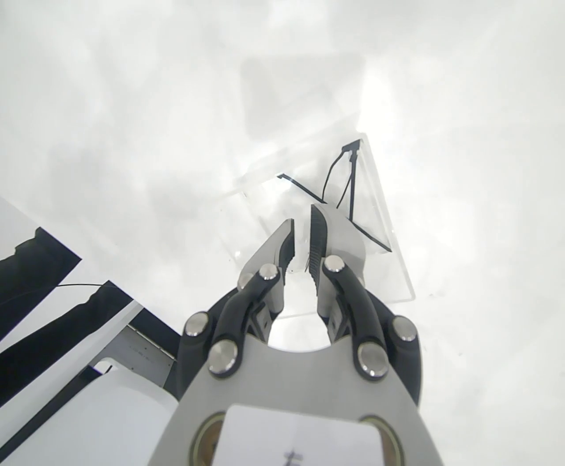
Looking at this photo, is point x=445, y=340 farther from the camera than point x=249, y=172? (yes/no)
Yes.
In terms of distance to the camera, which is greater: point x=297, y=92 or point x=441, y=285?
point x=441, y=285
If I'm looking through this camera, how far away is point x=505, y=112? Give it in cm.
9.6
